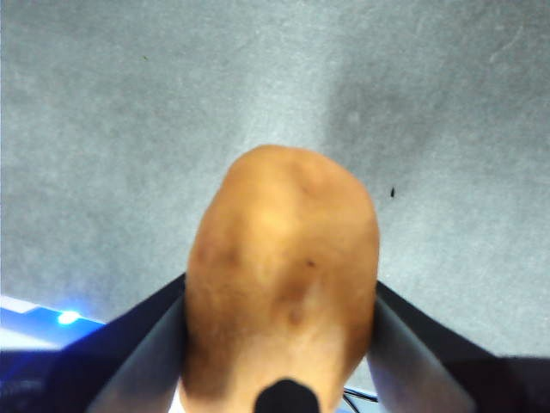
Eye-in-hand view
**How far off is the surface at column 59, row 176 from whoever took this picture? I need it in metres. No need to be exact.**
That's 0.25 m.

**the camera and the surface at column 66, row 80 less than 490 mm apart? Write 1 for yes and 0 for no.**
1

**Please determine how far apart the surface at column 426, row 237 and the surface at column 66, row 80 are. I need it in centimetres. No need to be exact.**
It comes to 23 cm.

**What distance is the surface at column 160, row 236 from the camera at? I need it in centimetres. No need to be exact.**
Maybe 25 cm.

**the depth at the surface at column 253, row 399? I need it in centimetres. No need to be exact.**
Its depth is about 9 cm.

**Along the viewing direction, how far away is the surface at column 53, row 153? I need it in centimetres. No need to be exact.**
24 cm from the camera.

